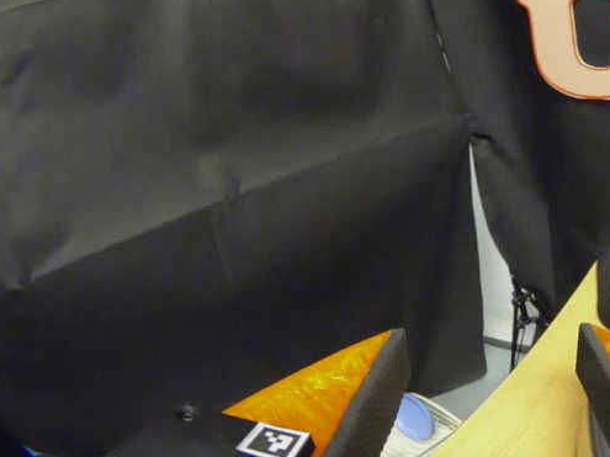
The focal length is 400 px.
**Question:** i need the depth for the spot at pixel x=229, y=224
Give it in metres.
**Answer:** 0.619 metres.

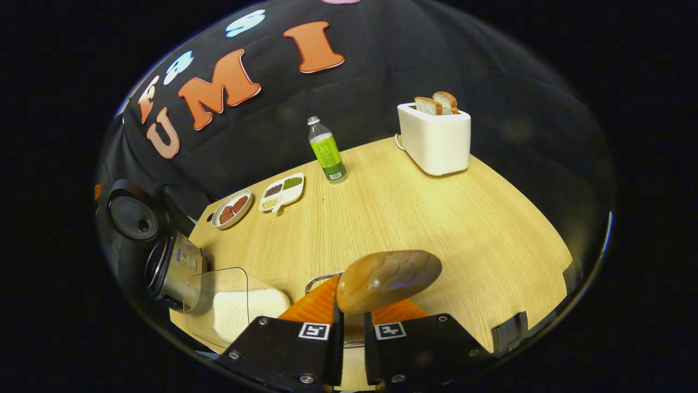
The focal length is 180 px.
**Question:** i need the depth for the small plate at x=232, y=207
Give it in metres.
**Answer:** 0.573 metres.

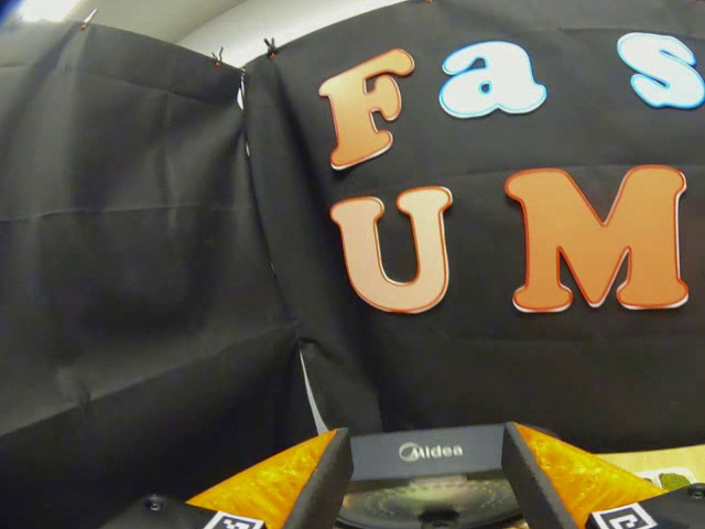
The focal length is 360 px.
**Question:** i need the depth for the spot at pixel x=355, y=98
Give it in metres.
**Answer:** 0.893 metres.

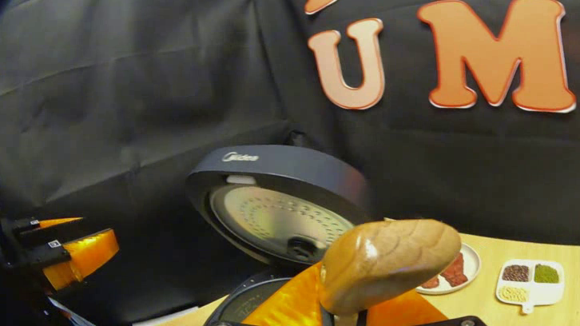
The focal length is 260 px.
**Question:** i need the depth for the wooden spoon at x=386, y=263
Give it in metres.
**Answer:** 0.069 metres.

